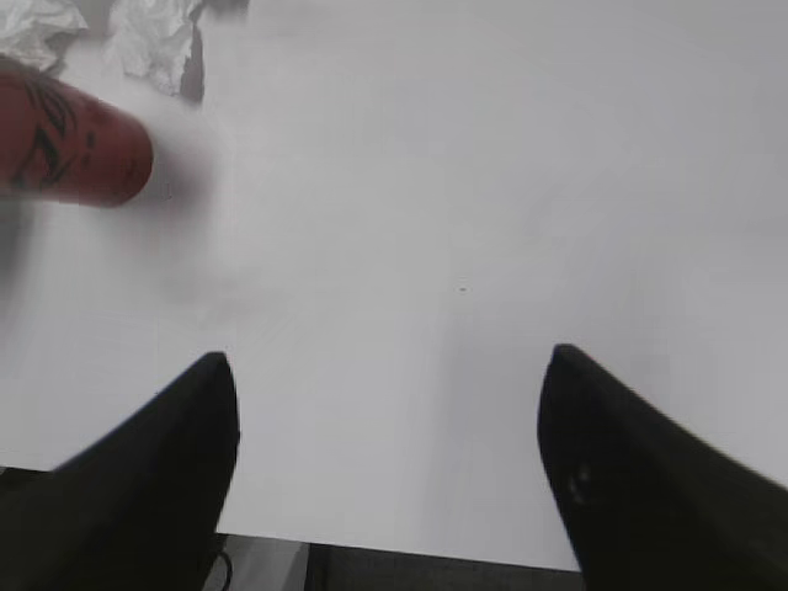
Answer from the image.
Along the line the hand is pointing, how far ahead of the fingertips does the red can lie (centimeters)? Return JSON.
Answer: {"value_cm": 14.8}
